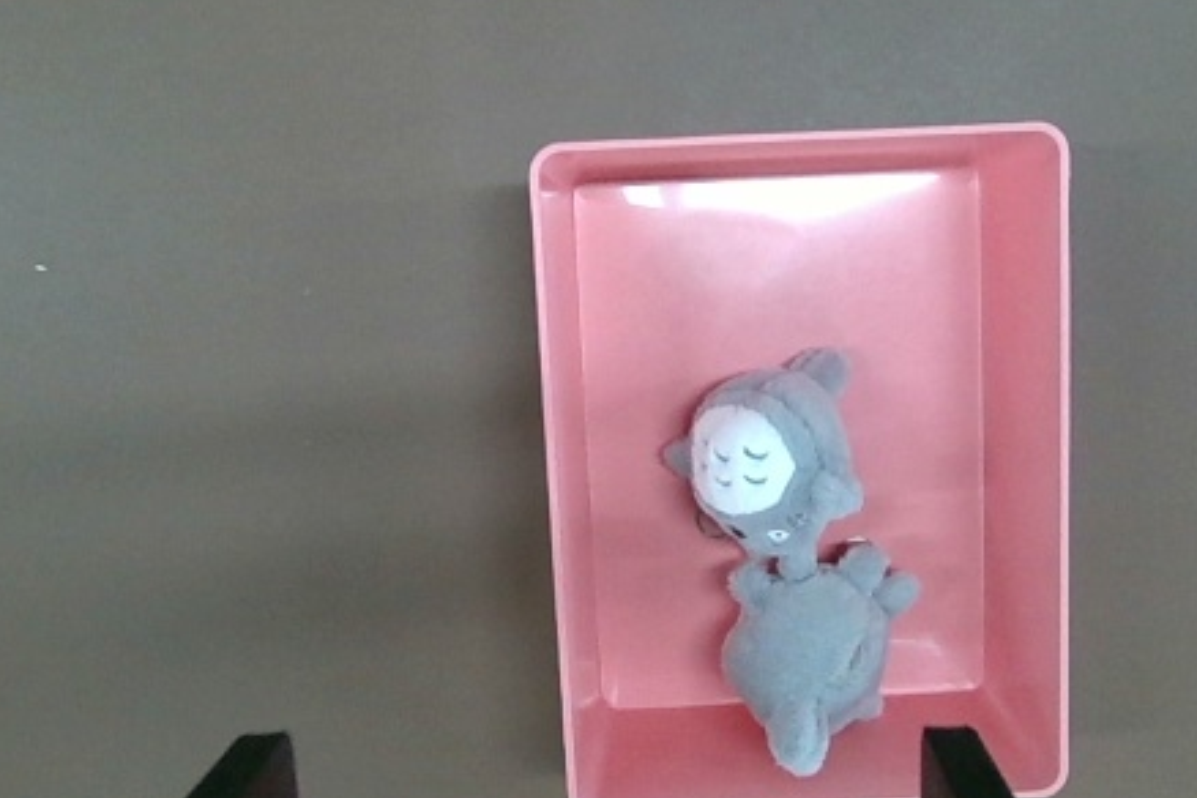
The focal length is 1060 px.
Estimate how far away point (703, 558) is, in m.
0.595
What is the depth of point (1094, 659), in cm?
60.4
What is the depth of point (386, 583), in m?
0.592
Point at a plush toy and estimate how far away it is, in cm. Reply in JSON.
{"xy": [802, 657], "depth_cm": 53.3}
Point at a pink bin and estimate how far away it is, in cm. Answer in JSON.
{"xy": [692, 260], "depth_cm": 57.3}
